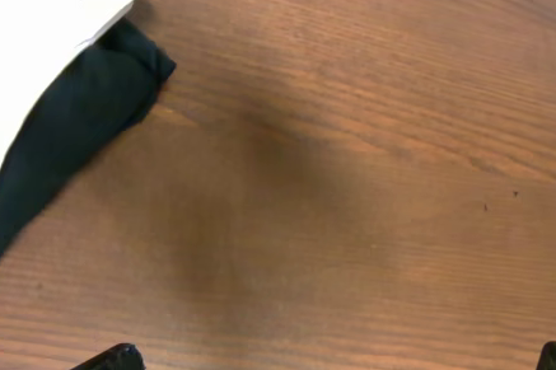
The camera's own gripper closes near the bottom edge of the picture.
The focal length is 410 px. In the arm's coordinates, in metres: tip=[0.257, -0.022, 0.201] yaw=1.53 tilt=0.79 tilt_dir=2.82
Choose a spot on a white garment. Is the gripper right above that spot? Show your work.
White garment: pixel (5, 34)
Spot straight below the gripper: (247, 350)
Gap right in the image ≈ -0.151 m
Gap up in the image ≈ 0.165 m
Image right, in the arm's axes = (cos(yaw), sin(yaw)) = (cos(1.53), sin(1.53)) = (0.041, 0.999)
Image up, in the arm's axes = (-sin(yaw), cos(yaw)) = (-0.999, 0.041)
Move = gap right * image right + gap up * image up = -0.151 * (0.041, 0.999) + 0.165 * (-0.999, 0.041) = (-0.171, -0.144) m
New position = tip + move = (0.257, -0.022) + (-0.171, -0.144) = (0.086, -0.166) m
Length of the move = sqrt((-0.171)^2 + (-0.144)^2) = 0.224 m
Lined up (within 0.02 m)? 0.224 >= 0.02, so no
